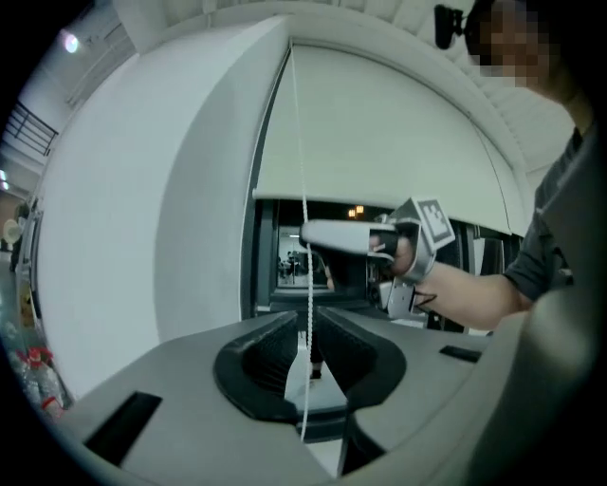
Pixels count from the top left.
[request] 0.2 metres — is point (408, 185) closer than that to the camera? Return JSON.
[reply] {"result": false}
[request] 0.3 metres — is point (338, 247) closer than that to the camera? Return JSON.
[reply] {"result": true}
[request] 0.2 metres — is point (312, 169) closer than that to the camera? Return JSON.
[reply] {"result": false}
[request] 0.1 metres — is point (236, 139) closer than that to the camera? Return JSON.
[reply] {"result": false}
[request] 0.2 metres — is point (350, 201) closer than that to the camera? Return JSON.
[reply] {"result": false}
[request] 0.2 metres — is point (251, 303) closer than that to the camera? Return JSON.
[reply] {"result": false}
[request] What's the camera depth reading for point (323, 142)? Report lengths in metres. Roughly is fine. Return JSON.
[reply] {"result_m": 0.34}
